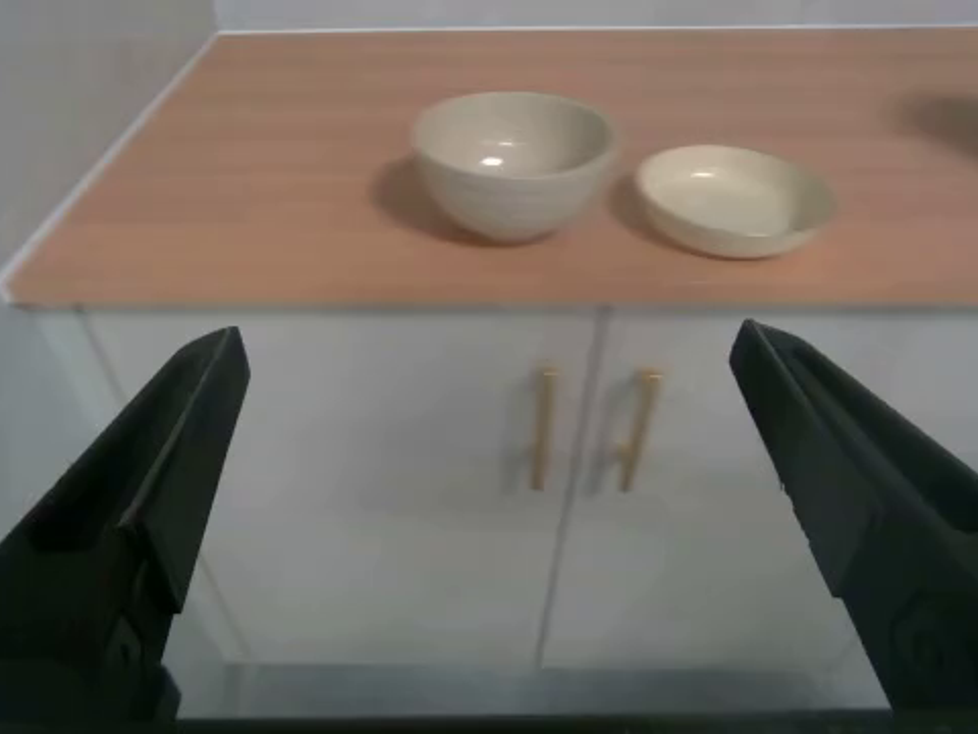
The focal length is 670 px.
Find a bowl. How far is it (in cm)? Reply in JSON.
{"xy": [512, 145], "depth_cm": 48.9}
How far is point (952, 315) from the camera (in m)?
0.436
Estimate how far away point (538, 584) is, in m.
0.690
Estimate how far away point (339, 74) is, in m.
0.656
